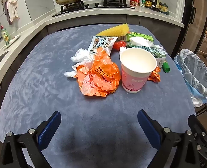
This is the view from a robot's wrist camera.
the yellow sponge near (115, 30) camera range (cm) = 27.4
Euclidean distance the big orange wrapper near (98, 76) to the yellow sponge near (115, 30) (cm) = 17.4
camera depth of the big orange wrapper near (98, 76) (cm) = 22.2
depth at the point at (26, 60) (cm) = 34.4
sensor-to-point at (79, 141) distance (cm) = 15.4
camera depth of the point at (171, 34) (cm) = 66.1
